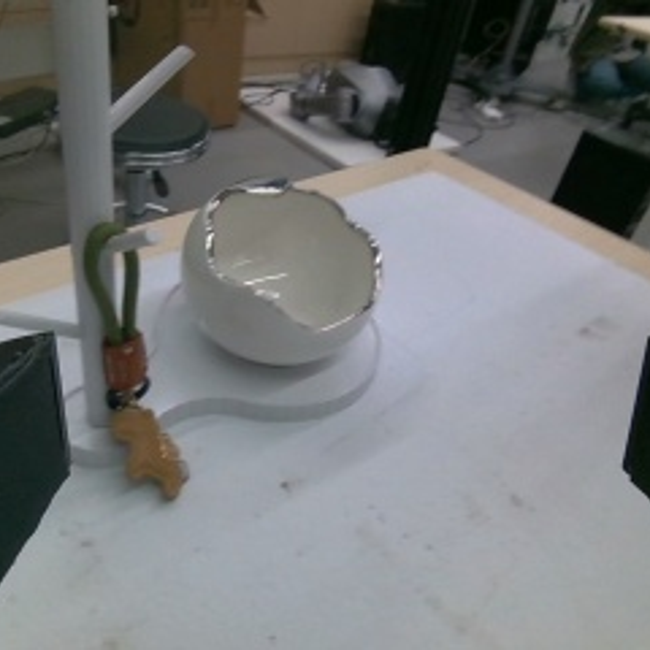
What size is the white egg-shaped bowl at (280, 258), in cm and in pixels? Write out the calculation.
Physical size ≈ 13.3 cm
Edges: (182, 273), (380, 273)
Size in pixels = 380 - 182 = 198 px
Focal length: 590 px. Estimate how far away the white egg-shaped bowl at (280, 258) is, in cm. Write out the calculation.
Depth = focal length × physical size / size in pixels = 590 × 13.3 / 198 = 39.6 cm
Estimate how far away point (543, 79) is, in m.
3.675
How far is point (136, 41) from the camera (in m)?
2.242
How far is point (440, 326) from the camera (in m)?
0.498
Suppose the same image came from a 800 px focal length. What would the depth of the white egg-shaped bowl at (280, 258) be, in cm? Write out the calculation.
Depth = focal length × physical size / size in pixels = 800 × 13.3 / 198 = 53.7 cm
